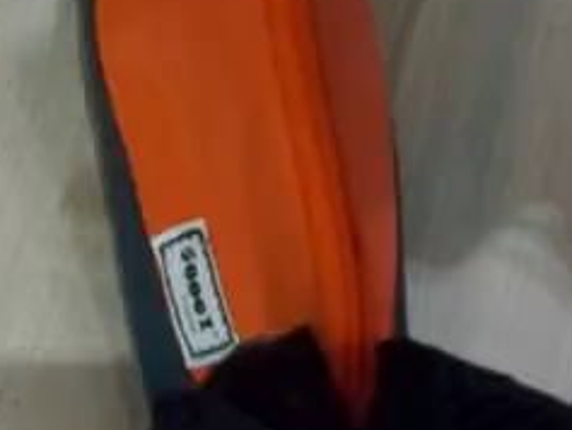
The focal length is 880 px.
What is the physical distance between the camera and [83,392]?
25.7 centimetres

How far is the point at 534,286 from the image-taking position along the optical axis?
30.5 cm

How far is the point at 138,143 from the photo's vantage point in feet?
0.732

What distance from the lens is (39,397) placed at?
253mm

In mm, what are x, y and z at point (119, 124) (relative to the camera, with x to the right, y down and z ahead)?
(-44, -24, 228)

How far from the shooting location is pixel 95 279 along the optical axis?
0.880ft

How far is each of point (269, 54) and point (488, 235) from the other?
13.6 cm

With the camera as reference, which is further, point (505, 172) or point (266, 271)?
point (505, 172)

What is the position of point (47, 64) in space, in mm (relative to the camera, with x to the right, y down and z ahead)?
(-78, -50, 285)

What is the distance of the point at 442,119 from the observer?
1.037 feet

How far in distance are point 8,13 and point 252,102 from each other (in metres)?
0.127

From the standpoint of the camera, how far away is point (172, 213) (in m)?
0.216

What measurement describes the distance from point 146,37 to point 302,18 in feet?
0.147

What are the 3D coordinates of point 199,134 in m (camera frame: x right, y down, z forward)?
(-0.021, -0.019, 0.211)

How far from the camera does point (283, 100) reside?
7.76 inches

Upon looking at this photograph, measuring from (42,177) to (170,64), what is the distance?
7.9 centimetres

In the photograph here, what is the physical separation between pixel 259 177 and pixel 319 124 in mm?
18

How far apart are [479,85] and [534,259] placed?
6.3 centimetres

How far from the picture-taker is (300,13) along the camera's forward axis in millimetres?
199

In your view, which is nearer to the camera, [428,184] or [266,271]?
[266,271]
